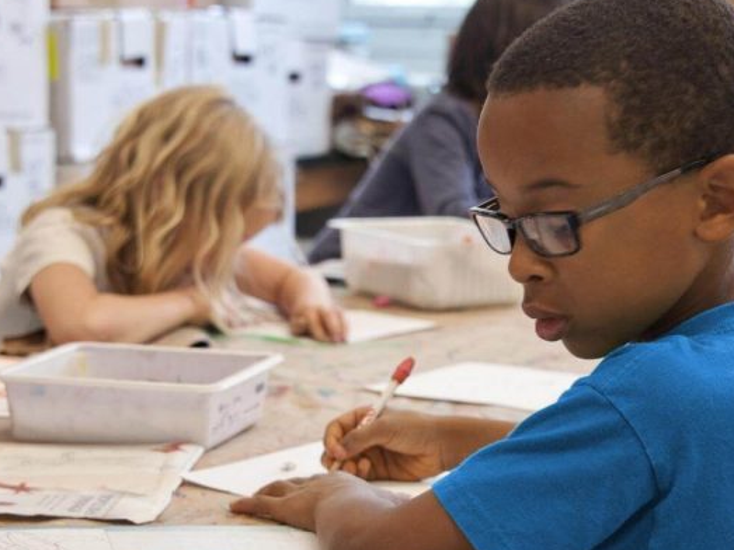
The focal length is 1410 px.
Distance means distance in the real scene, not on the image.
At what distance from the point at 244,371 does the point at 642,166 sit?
0.57 meters

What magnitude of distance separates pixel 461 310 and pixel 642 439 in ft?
4.06

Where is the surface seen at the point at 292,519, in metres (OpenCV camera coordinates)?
(-0.05, 0.18, 1.04)

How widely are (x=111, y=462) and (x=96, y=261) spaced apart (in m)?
0.68

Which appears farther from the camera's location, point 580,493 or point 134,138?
point 134,138

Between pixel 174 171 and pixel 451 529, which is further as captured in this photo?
pixel 174 171

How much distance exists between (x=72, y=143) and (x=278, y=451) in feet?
6.24

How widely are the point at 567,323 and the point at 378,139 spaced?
325cm

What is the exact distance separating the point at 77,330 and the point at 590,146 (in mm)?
985

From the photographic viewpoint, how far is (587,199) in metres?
0.85

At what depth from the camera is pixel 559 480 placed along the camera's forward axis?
0.80 meters

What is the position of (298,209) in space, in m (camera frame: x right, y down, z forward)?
(-0.20, -0.19, 4.02)

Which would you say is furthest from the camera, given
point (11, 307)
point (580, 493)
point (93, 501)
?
point (11, 307)

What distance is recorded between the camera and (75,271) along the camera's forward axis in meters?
1.76

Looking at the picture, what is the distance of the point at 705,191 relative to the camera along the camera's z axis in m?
0.86

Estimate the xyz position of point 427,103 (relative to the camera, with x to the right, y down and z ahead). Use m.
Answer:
(0.12, -0.34, 2.77)

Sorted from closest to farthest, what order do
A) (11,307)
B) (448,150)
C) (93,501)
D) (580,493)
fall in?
(580,493), (93,501), (11,307), (448,150)

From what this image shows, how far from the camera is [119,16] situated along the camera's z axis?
10.1ft

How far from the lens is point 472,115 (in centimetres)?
272

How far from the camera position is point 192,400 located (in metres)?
1.24

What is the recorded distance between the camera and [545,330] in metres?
0.90

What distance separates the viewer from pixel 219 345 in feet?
5.81

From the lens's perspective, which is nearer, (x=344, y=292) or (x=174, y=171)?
(x=174, y=171)
